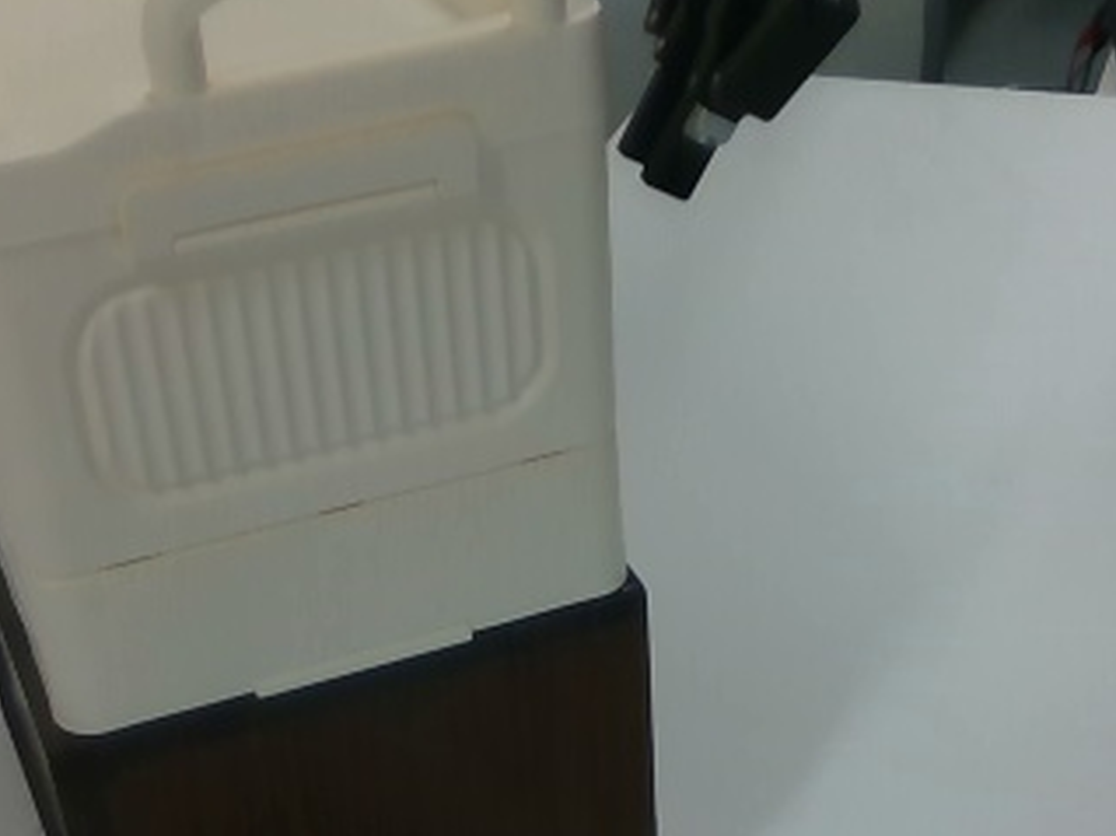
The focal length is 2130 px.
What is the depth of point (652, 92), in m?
0.853
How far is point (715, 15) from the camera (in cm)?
80.5
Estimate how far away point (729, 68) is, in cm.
79.3
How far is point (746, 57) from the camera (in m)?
0.784
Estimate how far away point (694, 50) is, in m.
0.851
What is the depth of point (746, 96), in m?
0.799
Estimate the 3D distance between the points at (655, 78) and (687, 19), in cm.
2.6
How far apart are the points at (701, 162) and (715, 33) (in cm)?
4.9
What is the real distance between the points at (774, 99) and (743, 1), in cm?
4.0
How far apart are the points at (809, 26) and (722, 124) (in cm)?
6.0
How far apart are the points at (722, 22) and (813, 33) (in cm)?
4.2
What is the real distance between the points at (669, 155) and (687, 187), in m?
0.016
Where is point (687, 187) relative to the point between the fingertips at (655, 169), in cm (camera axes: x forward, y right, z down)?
-1.5, 1.2, 1.0
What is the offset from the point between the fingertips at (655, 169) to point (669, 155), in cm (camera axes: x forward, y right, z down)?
-2.4, 0.4, 0.0
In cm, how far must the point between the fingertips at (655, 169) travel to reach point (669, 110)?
2.6
